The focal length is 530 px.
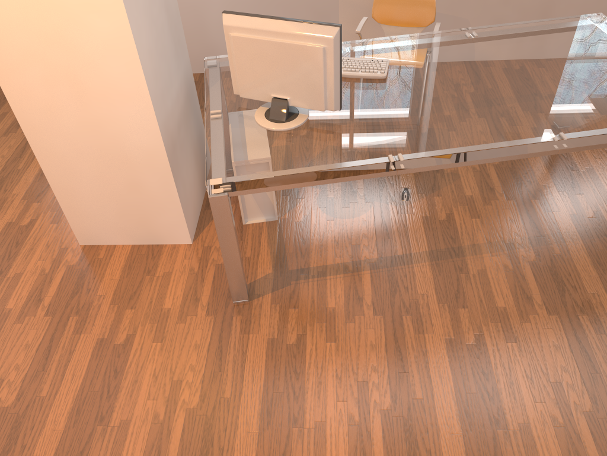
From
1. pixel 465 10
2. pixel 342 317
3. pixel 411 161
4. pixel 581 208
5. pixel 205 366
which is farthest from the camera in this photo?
pixel 465 10

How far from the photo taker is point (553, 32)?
2814 millimetres

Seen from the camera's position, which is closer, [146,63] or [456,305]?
[146,63]

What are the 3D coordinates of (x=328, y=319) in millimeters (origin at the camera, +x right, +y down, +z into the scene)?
(118, 430, 2468)

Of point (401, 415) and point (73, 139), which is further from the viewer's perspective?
point (73, 139)

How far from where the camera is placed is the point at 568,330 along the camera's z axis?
236cm

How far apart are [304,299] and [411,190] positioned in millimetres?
1002

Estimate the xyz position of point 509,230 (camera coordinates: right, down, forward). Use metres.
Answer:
(1.11, 0.01, 2.83)

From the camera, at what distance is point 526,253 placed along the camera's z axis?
270cm

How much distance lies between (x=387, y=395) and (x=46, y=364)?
1523 mm

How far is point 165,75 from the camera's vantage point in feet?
8.01

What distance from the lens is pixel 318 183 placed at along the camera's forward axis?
214 cm

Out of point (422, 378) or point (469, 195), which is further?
point (469, 195)

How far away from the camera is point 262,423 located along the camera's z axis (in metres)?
2.12

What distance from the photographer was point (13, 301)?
104 inches

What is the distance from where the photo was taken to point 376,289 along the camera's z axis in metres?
2.58

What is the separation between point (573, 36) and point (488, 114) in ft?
3.07

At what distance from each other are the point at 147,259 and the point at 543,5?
3.27m

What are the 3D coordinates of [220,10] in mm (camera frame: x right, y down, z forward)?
(-617, -1611, 3897)

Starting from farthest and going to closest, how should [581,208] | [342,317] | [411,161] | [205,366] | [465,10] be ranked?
[465,10] > [581,208] > [342,317] > [205,366] > [411,161]

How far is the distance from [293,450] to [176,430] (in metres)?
0.48

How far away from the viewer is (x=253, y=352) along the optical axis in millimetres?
2363

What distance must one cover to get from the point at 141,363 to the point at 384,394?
42.3 inches
